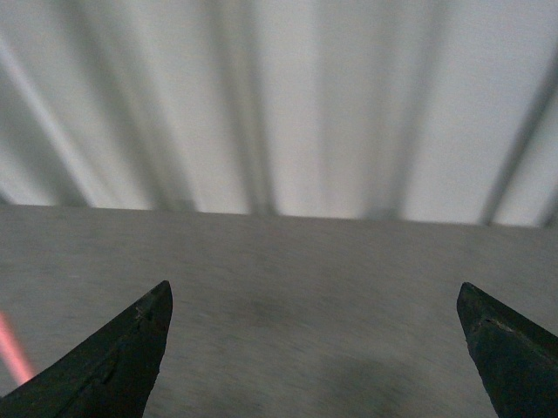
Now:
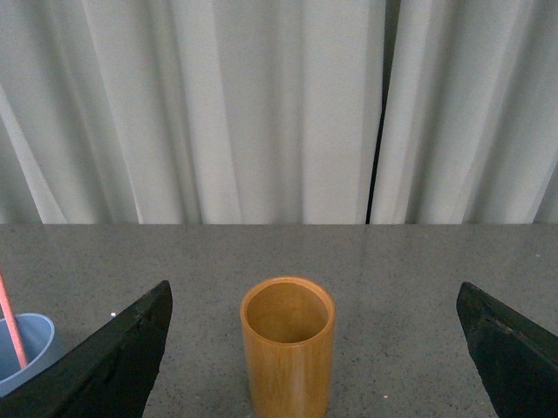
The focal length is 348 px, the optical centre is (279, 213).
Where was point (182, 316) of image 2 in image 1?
[264, 366]
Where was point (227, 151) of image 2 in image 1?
[314, 136]
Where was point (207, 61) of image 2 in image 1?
[294, 11]
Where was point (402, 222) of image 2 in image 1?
[540, 222]
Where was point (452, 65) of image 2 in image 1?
out of view
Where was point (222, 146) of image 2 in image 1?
[307, 130]
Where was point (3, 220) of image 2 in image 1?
[55, 201]
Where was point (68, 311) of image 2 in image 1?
hidden
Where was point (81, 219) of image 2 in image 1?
[136, 205]
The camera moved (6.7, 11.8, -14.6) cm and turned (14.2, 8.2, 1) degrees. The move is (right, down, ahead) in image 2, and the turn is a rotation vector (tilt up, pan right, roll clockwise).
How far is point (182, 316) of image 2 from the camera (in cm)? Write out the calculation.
In image 1: (264, 366)
Lens distortion: small
Without the rotation = (264, 366) rotated by (-14.2, -8.2, -1) degrees = (211, 489)
Disparity in y = 489 - 316 = 173 px
Pixels from centre = 489 - 213 = 276 px
Depth = (focal length * move down - pixels from centre * move ahead) / disparity = (348 * 11.8 - 276 * (-14.6)) / 173 = (4106.4 - (-4029.6)) / 173 = 8136 / 173 = 47.0 cm
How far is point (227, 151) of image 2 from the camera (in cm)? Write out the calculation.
In image 1: (314, 136)
Lens distortion: small
Without the rotation = (314, 136) rotated by (-14.2, -8.2, -1) degrees = (263, 224)
Disparity in y = 224 - 151 = 73 px
Pixels from centre = 224 - 213 = 11 px
Depth = (focal length * move down - pixels from centre * move ahead) / disparity = (348 * 11.8 - 11 * (-14.6)) / 73 = (4106.4 - (-160.6)) / 73 = 4267 / 73 = 58.5 cm
